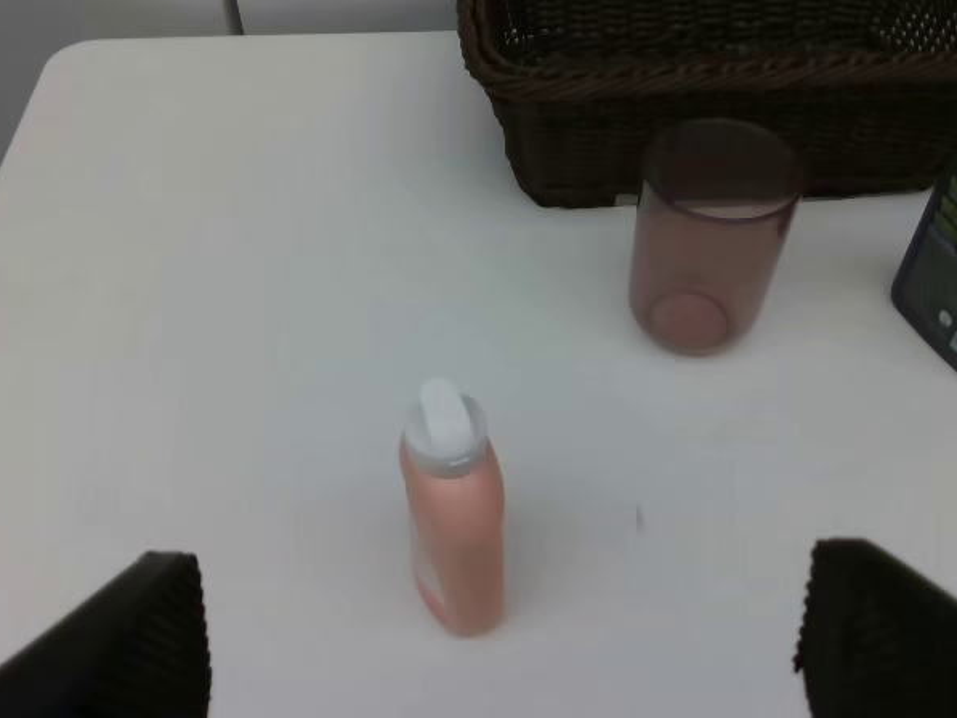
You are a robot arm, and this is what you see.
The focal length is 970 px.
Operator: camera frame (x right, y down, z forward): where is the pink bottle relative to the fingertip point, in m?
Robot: (-0.014, 0.007, 0.187)
